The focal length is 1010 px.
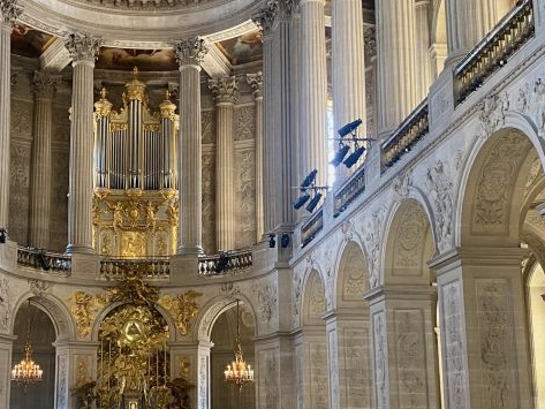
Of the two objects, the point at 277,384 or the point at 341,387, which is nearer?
the point at 341,387

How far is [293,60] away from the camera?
29936 millimetres

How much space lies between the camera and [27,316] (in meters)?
35.3

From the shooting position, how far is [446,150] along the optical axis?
51.8 ft

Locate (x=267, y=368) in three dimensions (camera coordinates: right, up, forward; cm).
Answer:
(-14, -467, 2893)

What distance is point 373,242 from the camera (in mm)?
19776

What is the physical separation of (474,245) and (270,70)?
17138 millimetres

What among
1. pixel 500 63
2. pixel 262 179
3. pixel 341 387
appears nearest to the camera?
pixel 500 63

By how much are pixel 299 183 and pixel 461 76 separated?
523 inches

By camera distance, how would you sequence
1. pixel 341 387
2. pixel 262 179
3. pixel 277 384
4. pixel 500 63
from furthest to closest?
pixel 262 179 > pixel 277 384 > pixel 341 387 > pixel 500 63

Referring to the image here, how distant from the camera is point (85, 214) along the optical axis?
32.4 m

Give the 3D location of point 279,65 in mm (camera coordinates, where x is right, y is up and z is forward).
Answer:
(201, 4218, 30611)

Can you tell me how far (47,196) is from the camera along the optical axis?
36234 mm

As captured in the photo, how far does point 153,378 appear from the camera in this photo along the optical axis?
32.0 metres

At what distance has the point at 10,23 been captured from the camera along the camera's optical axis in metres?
30.9

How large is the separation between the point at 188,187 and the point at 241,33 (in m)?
5.57

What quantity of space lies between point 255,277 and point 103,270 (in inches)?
206

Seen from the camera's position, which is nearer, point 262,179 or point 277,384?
point 277,384

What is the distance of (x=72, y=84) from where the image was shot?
3694cm

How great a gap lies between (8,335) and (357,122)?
12.7 meters

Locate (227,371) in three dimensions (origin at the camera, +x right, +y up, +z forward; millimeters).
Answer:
(-1472, -5443, 32944)

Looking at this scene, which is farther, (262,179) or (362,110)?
(262,179)

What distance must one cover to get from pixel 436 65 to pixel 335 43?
4.59m
